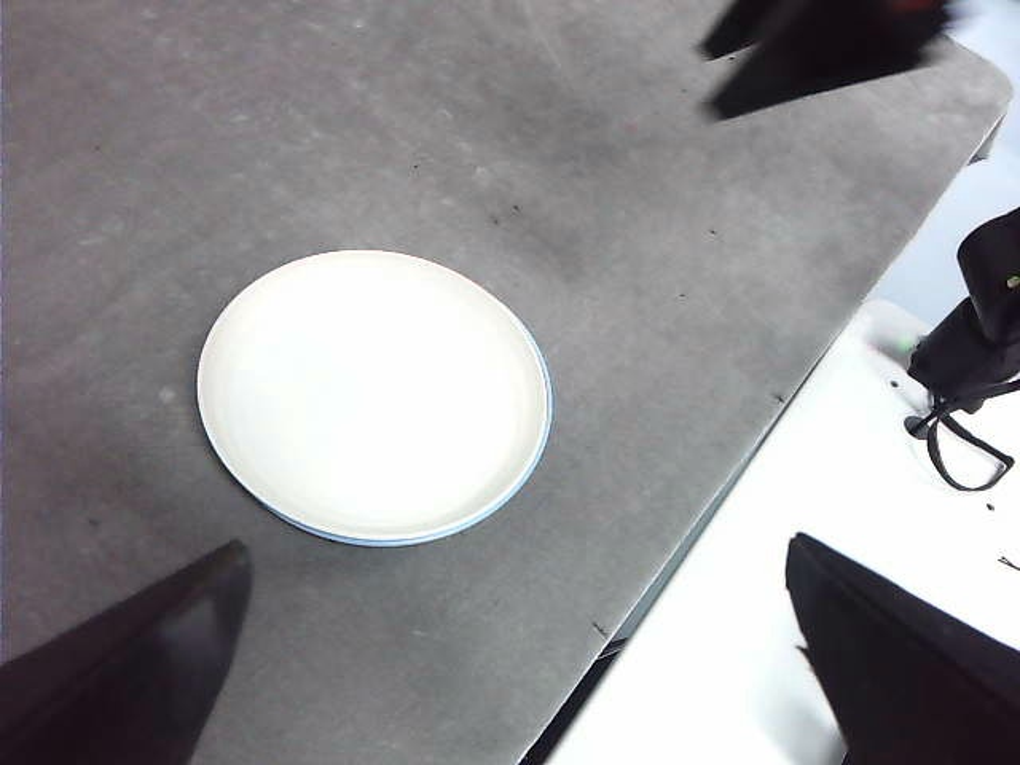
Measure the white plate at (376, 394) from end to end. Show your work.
True size ≈ 21.4 cm
Edges: (198, 397), (550, 397)
Size in the image = 550 - 198 = 352 px
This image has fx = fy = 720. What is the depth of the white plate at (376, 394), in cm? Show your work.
Distance = focal length · true size / size in the image = 720 · 21.4 / 352 = 43.8 cm
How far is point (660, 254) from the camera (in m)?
0.576
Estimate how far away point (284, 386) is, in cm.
45.2
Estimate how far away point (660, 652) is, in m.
0.406
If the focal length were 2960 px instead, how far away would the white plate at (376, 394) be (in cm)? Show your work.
Distance = focal length · true size / size in the image = 2960 · 21.4 / 352 = 180.0 cm
